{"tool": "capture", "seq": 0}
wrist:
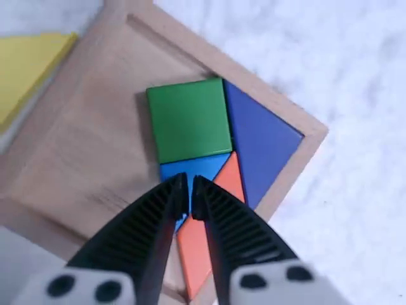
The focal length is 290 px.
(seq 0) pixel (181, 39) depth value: 134 millimetres
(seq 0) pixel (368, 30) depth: 148 millimetres
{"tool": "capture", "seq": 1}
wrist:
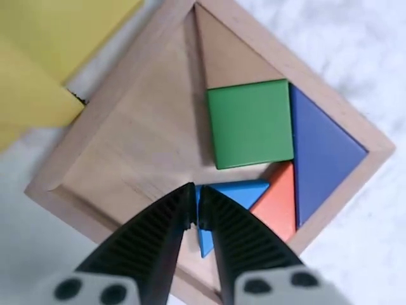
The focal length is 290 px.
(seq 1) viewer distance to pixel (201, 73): 125 millimetres
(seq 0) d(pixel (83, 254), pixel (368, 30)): 164 millimetres
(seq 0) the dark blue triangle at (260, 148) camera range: 136 millimetres
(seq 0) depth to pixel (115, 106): 137 millimetres
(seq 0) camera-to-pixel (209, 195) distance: 118 millimetres
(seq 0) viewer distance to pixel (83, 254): 85 millimetres
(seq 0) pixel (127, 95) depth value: 138 millimetres
